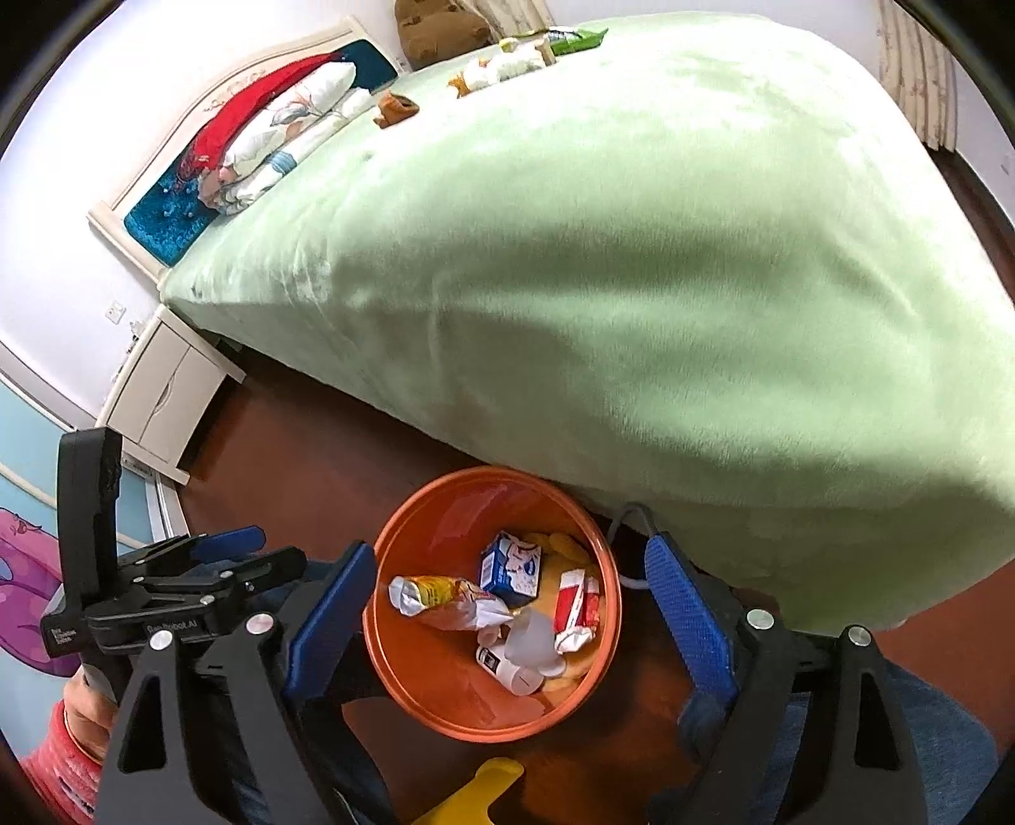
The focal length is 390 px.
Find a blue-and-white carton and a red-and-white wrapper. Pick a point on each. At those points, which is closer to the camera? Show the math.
Blue-and-white carton: pixel (511, 568), depth ≈ 41.7 cm
Red-and-white wrapper: pixel (575, 600), depth ≈ 36.0 cm
Compare the depths: 36.0 < 41.7
Closer to the camera: red-and-white wrapper
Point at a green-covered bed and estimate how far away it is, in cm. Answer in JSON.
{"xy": [635, 254], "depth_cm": 11.0}
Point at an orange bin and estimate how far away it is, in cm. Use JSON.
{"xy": [457, 508], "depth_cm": 39.6}
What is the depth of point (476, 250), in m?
0.140
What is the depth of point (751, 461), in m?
0.106
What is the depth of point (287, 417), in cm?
103.8
